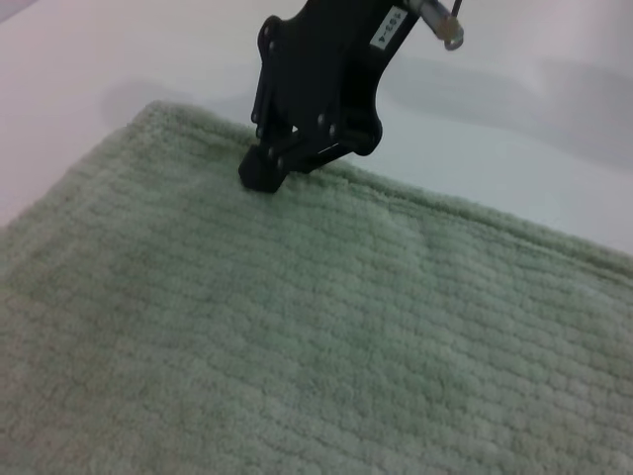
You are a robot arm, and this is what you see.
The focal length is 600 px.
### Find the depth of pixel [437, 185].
352 mm

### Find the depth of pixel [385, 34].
241 mm

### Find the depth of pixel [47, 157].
326 mm

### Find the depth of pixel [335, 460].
224 mm

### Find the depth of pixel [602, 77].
462 mm

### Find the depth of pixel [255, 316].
262 mm

